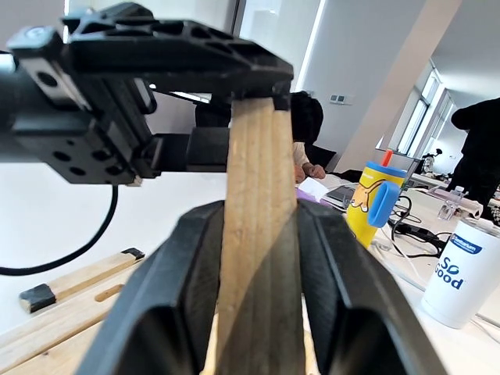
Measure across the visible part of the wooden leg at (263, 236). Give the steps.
True size ~ 2.7 cm
Edges: (223, 236), (296, 236)
Size in pixels = 296 - 223 = 73 px
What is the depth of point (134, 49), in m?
0.085
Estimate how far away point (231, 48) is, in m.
0.094
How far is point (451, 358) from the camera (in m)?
0.318
